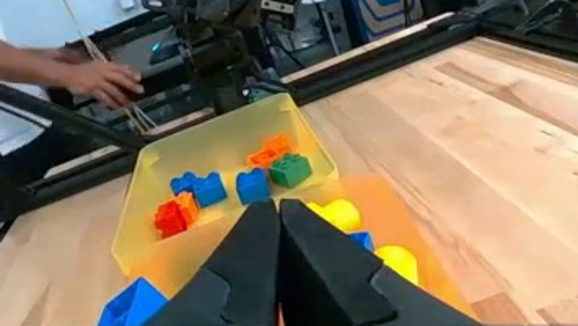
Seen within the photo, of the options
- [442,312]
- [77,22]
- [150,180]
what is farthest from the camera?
[77,22]

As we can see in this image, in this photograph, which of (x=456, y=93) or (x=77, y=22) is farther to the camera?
(x=77, y=22)

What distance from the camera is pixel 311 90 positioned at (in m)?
0.773

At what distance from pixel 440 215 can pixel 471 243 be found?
0.146 ft

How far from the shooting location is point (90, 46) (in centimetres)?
313.0

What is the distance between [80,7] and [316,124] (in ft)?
9.491

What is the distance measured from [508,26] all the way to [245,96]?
1.191ft

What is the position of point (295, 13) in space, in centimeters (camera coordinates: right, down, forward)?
(0.7, -17.2, 60.7)

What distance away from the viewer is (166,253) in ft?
1.272

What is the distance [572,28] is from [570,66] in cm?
11.9

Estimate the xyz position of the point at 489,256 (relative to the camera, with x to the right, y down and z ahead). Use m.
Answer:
(0.130, 0.061, 0.368)

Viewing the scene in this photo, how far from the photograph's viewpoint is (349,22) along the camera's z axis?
129.44 inches

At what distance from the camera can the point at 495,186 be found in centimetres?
43.5

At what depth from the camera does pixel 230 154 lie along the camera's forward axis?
638 millimetres

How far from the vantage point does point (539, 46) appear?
660 millimetres

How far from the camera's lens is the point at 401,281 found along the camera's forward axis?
73mm

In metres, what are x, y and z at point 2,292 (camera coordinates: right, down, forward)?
(-0.312, 0.142, 0.554)

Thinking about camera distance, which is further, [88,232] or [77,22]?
[77,22]

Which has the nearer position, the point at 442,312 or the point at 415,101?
the point at 442,312

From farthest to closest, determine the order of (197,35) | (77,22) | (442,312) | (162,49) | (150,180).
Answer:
(77,22), (162,49), (197,35), (150,180), (442,312)

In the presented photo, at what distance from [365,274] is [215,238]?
1.057 ft

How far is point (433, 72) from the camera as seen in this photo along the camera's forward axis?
71.0cm

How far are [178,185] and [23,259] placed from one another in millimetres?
217
